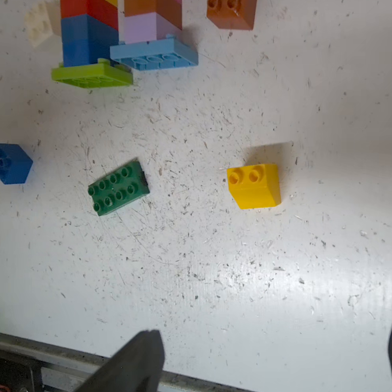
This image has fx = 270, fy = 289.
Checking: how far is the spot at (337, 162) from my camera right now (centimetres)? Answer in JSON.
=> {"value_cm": 18.5}
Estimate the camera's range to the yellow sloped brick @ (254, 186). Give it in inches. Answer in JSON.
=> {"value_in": 7.6}
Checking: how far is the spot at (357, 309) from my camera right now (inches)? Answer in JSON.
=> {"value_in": 7.3}
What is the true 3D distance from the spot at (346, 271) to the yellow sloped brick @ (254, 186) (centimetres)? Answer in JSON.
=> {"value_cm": 9.7}
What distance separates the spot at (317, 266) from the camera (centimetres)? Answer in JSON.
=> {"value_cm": 19.9}
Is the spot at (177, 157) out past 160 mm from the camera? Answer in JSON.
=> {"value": true}
